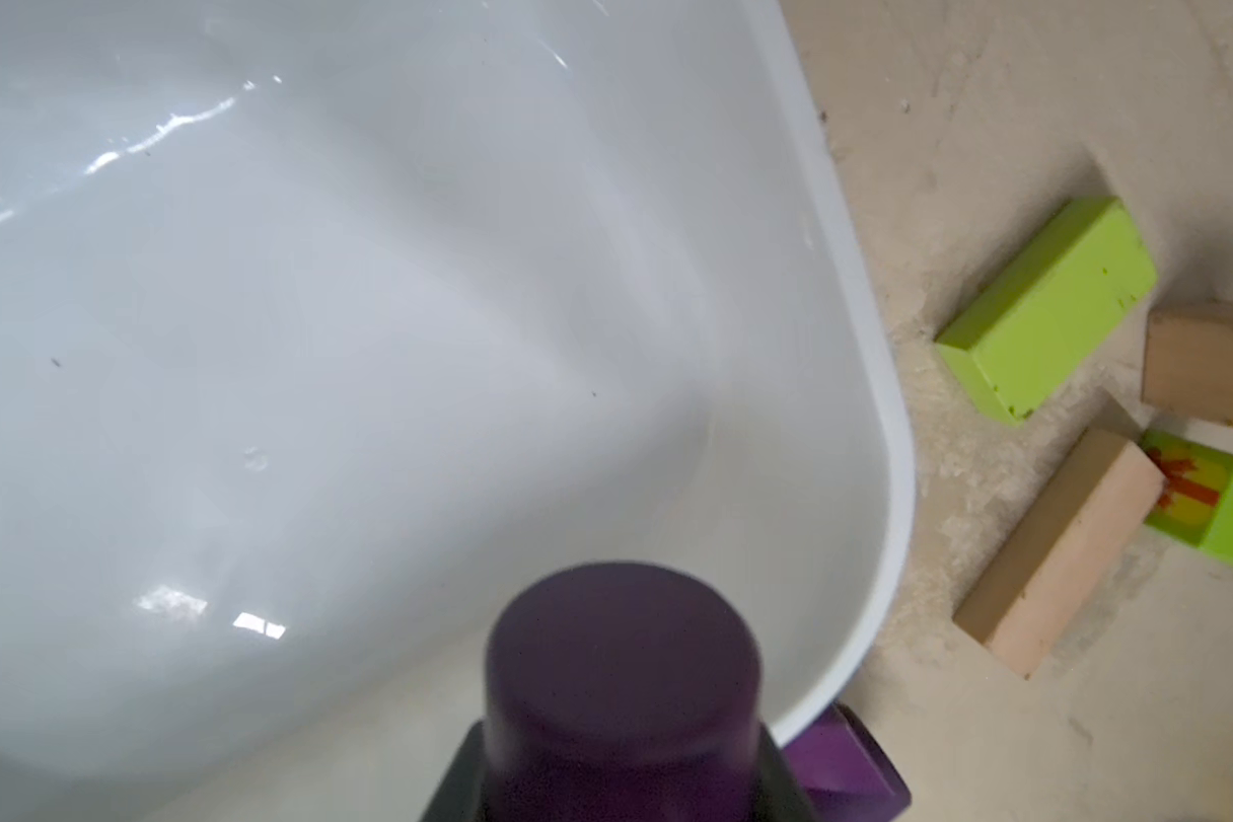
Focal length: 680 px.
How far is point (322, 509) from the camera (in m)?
0.162
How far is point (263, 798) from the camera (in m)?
0.162
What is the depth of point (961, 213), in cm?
19.3
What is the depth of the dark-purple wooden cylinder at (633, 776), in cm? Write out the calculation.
Physical size ≈ 2.8 cm
Opposite edges: (486, 776), (754, 776)
Apparent size = 754 - 486 = 268 px
Distance from the camera = focal length · physical size / apparent size = 680 · 2.8 / 268 = 7.1 cm
